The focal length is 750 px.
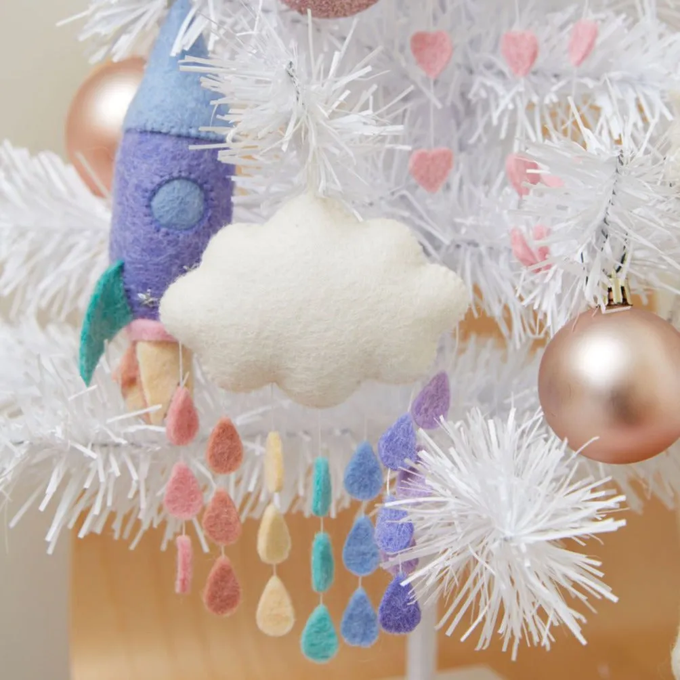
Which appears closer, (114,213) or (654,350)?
(654,350)

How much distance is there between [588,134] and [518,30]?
0.15m

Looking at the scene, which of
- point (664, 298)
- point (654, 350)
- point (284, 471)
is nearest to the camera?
point (654, 350)

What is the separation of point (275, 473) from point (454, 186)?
24cm

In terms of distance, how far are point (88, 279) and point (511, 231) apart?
1.12 ft

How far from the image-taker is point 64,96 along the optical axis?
811 mm

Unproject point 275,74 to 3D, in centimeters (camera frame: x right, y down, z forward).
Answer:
(-3, -13, 37)

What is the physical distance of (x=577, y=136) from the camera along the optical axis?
72 centimetres

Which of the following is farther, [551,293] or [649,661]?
[649,661]

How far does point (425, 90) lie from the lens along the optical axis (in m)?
0.51

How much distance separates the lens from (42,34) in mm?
794

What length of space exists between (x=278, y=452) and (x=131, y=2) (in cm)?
31

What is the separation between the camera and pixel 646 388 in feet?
1.20

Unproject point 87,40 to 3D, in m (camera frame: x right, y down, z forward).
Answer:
(-0.28, -0.33, 0.82)

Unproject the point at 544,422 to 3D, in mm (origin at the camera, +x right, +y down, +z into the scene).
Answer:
(158, 64, 583)

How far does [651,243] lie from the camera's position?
14.8 inches

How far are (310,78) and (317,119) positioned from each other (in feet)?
0.09

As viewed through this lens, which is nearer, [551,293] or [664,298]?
[551,293]

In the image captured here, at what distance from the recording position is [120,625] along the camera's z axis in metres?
0.84

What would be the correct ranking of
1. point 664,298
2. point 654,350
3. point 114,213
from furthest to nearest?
point 664,298 > point 114,213 > point 654,350

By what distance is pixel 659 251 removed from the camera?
1.24 ft

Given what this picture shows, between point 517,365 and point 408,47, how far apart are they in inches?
9.8

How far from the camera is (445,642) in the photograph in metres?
0.90
